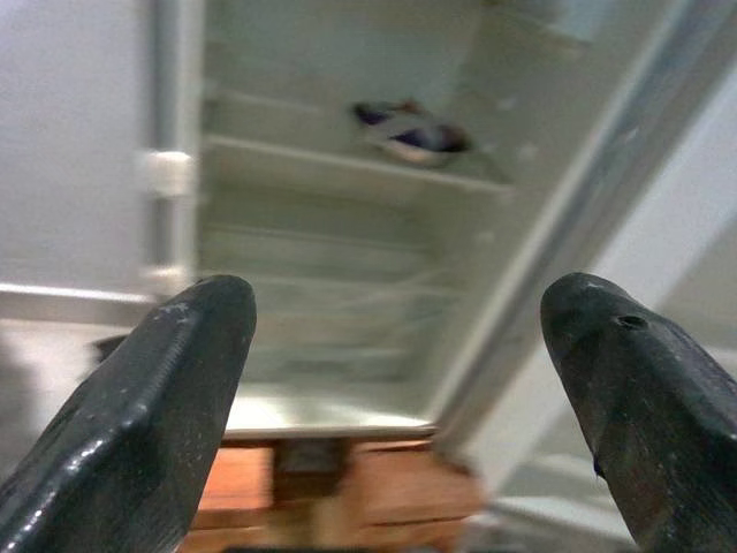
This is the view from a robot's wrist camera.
Of the spot at (x=496, y=289) and the spot at (x=565, y=198), the camera is closer to the spot at (x=565, y=198).
Looking through the camera, the spot at (x=612, y=468) is about 77 mm away.
Between the spot at (x=565, y=198) and the spot at (x=499, y=425), the distance is 318 mm.
The spot at (x=144, y=35) appears at a camera distance of 318 mm.
By my estimate, the spot at (x=319, y=493) is 874 mm from the camera.
Going straight from the spot at (x=612, y=468) to the spot at (x=496, y=289) covers 541 mm.
Measured from the camera, the spot at (x=164, y=528) is 66 mm away.
The depth of the spot at (x=499, y=425) is 638 mm.
